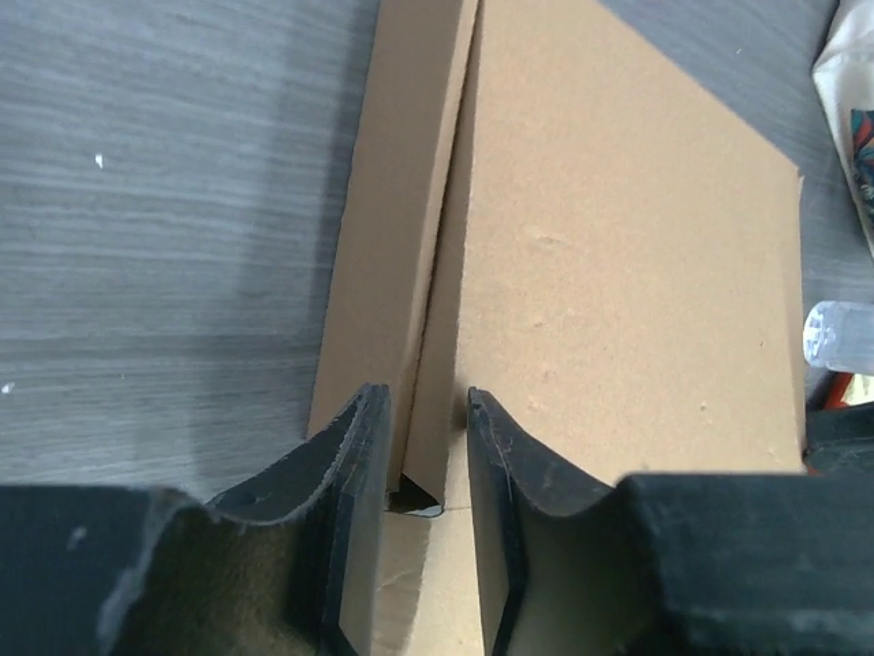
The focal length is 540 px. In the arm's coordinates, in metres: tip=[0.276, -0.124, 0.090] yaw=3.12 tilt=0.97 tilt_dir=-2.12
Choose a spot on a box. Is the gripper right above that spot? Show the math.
Box: pixel (608, 279)
Going straight down, the gripper lands at: (339, 371)
Error right in the image ≈ 0.090 m
Error up in the image ≈ 0.033 m
Image right, in the arm's axes = (cos(yaw), sin(yaw)) = (cos(3.12), sin(3.12)) = (-1.000, 0.022)
Image up, in the arm's axes = (-sin(yaw), cos(yaw)) = (-0.022, -1.000)
Move = error right × image right + error up × image up = 0.090 × (-1.000, 0.022) + 0.033 × (-0.022, -1.000) = (-0.091, -0.031) m
New position = tip + move = (0.276, -0.124) + (-0.091, -0.031) = (0.185, -0.155) m
Length of the move = √((-0.091)² + (-0.031)²) = 0.096 m
Lined up (within 0.02 m)? 0.096 ≥ 0.02, so no
